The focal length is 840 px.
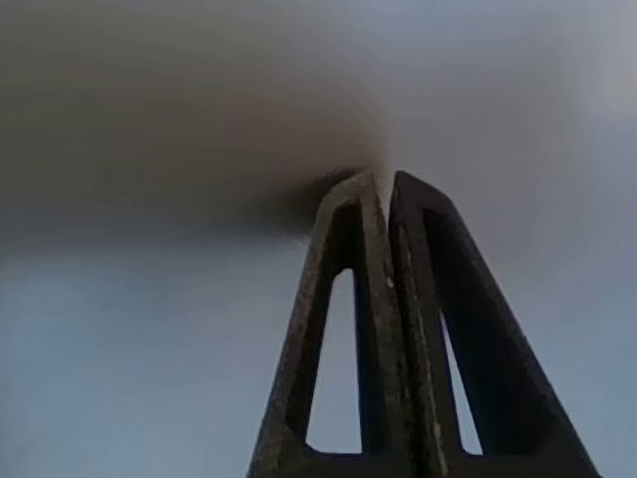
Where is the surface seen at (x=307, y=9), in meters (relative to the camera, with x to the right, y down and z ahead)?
(-0.005, -0.092, 0.334)

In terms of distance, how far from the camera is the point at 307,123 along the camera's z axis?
1.225 ft

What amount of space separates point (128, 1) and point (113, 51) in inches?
0.86

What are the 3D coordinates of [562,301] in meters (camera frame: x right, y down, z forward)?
(0.153, 0.039, 0.526)

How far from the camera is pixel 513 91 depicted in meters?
0.392

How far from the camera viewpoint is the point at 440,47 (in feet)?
1.197

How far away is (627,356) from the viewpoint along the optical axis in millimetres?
597

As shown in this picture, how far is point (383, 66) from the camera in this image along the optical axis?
1.189ft

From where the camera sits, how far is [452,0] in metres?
0.349

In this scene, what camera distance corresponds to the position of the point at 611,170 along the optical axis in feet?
1.473

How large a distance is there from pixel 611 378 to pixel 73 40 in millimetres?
465

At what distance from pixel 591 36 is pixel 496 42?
0.047 m

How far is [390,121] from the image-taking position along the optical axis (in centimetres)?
38.4

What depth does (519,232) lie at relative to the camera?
0.465 m

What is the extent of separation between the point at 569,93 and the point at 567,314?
7.22 inches

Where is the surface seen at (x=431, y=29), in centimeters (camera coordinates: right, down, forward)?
(4.8, -9.0, 35.7)
